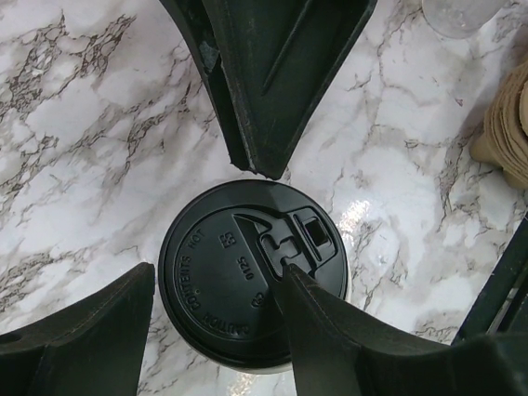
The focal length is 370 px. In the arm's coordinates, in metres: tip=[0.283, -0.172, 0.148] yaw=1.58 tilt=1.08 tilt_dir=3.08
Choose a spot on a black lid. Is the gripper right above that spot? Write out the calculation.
Black lid: pixel (229, 244)
Where the gripper would land: (216, 274)
Gap right in the image ≈ 0.005 m
Gap up in the image ≈ 0.013 m
Image right, in the arm's axes = (cos(yaw), sin(yaw)) = (cos(1.58), sin(1.58)) = (-0.009, 1.000)
Image up, in the arm's axes = (-sin(yaw), cos(yaw)) = (-1.000, -0.009)
Move = gap right · image right + gap up · image up = 0.005 · (-0.009, 1.000) + 0.013 · (-1.000, -0.009) = (-0.013, 0.005) m
New position = tip + move = (0.283, -0.172) + (-0.013, 0.005) = (0.270, -0.167) m
Distance to move = √((-0.013)² + 0.005²) = 0.014 m
Lined up (within 0.02 m)? 0.014 < 0.02, so yes
